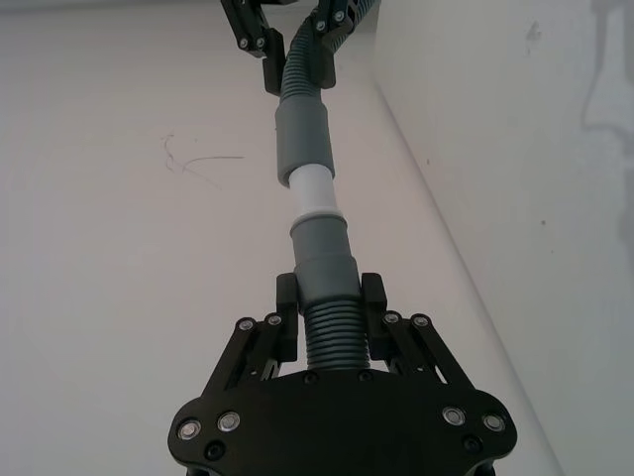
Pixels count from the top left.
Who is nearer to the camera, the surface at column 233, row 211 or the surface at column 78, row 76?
The surface at column 233, row 211, it seems.
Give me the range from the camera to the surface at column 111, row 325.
The depth is 461 millimetres.
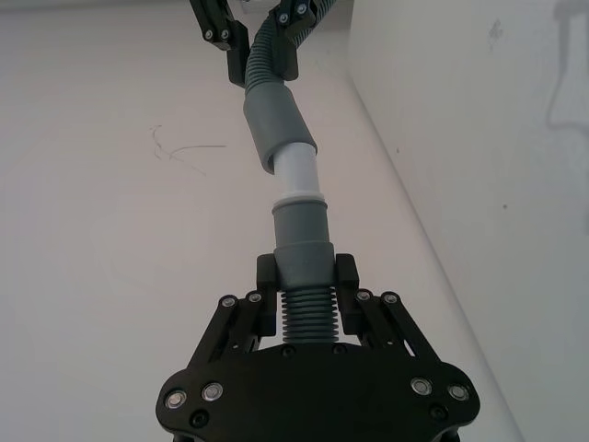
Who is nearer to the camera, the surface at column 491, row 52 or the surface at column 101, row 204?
The surface at column 491, row 52, it seems.
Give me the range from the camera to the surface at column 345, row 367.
The depth is 107 millimetres.
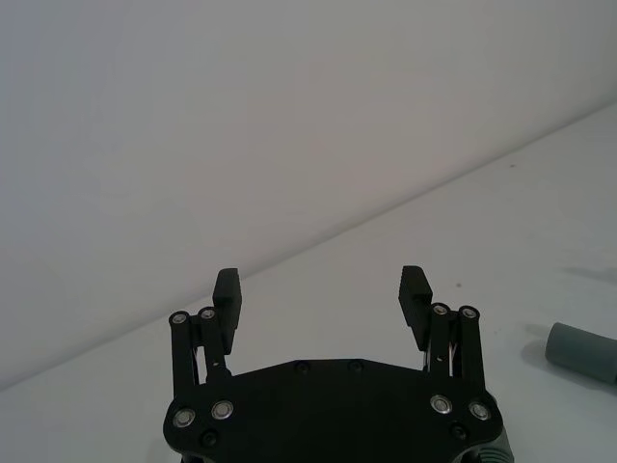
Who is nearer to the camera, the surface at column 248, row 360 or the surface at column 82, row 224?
The surface at column 248, row 360, it seems.
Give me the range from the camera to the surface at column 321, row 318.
The depth is 295 millimetres.
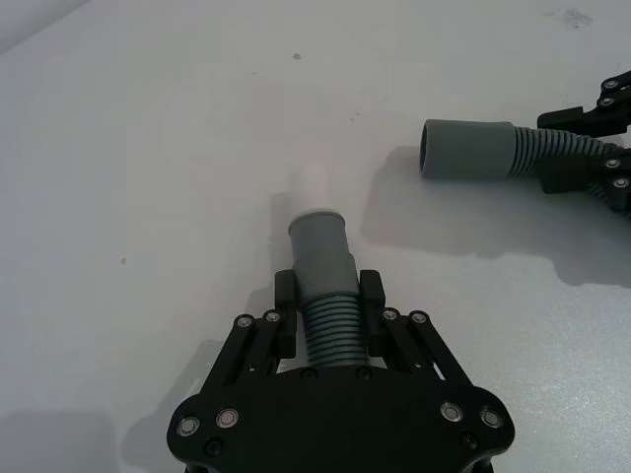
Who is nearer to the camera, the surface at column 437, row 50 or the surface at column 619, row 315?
The surface at column 619, row 315, it seems.
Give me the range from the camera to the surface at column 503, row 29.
The depth is 222 millimetres.
